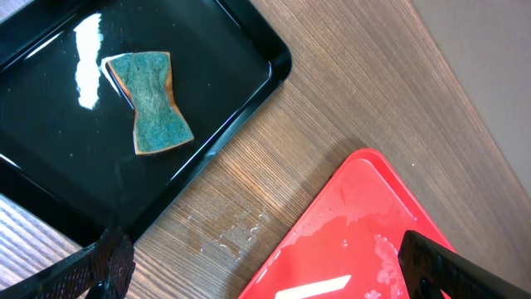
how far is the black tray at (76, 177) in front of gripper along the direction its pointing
14.2 cm
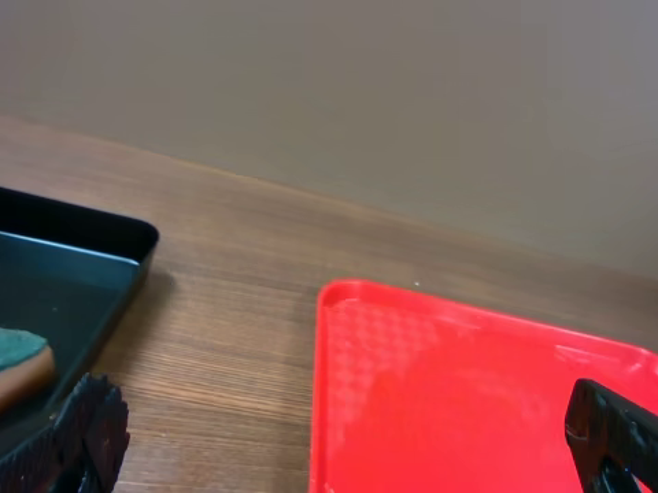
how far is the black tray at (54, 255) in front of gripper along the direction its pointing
24.3 cm
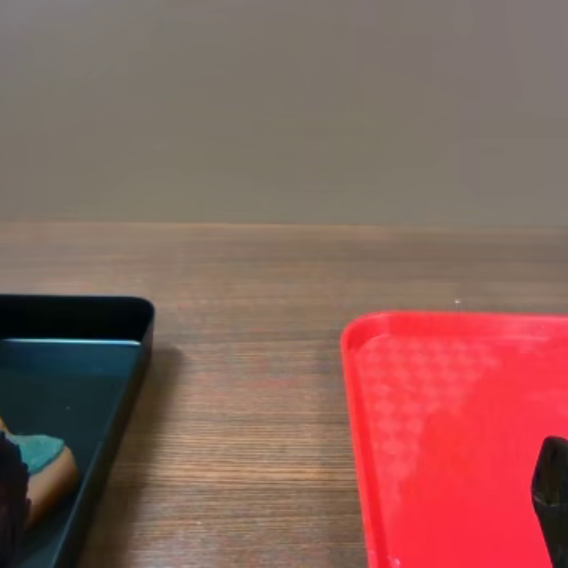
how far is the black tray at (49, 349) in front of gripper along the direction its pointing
26.0 cm
